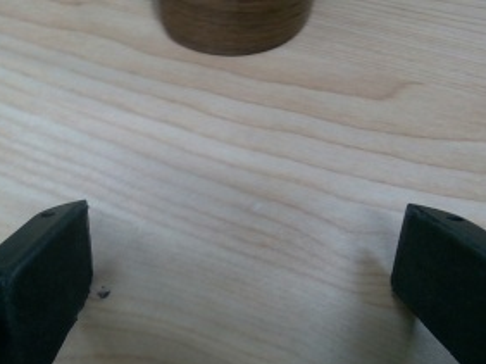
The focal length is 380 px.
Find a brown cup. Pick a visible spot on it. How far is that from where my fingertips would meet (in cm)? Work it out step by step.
Where the fingertips would meet: at (234, 228), depth ≈ 11.2 cm
Brown cup: at (231, 28), depth ≈ 13.0 cm
Forward = object depth − fingertip depth = 13.0 − 11.2 = 1.8 cm
Right of the fingertips ≈ 0.1 cm
Down from the fingertips ≈ -6.9 cm
Straight-line distance = √(forward² + right² + down²) = √(1.8² + 0.1² + (-6.9)²) = 7.1 cm
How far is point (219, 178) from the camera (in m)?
0.116
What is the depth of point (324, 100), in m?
0.131
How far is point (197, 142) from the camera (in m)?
0.122
